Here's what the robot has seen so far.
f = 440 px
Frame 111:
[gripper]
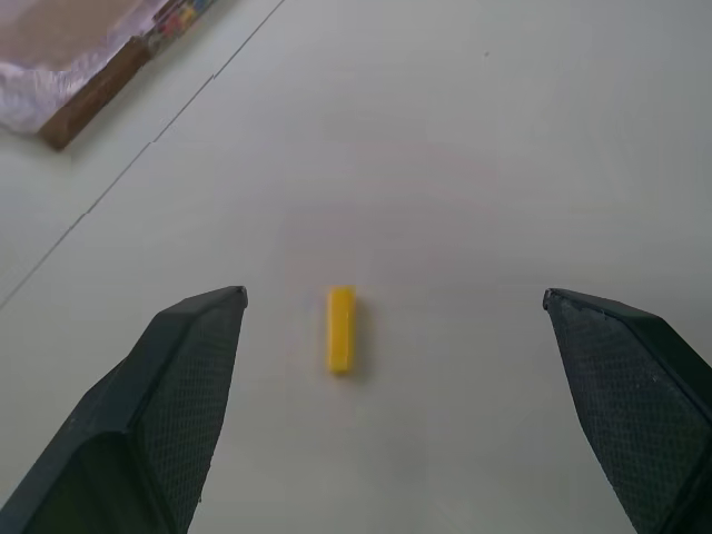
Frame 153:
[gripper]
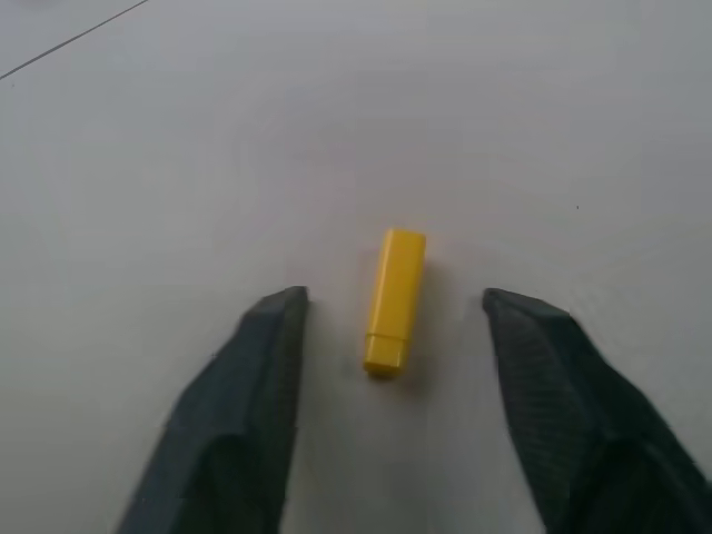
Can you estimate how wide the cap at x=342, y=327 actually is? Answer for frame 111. Probably around 1.1 centimeters.
